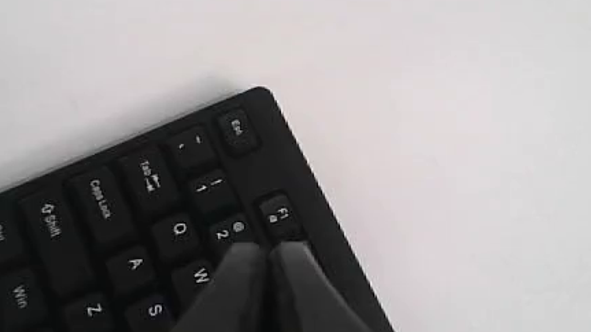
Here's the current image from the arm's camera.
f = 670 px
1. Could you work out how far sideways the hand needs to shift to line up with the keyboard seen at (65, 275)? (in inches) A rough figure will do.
left 3 inches
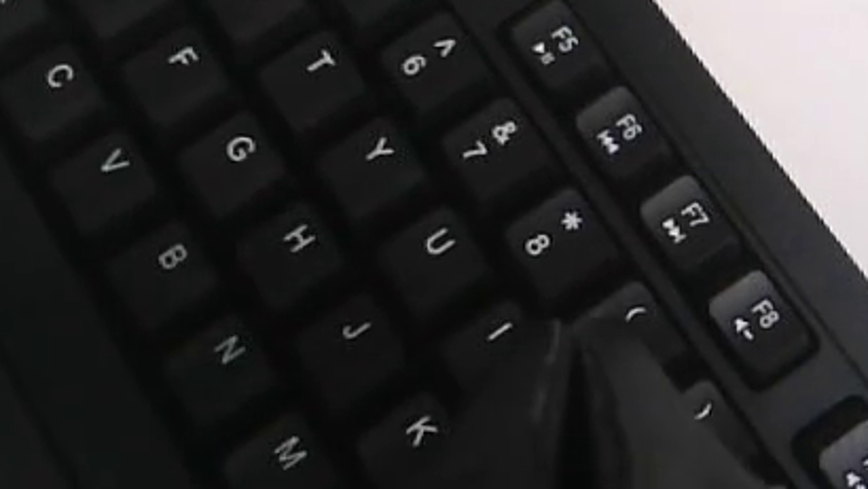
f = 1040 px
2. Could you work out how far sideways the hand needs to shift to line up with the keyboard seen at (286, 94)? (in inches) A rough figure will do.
left 2 inches
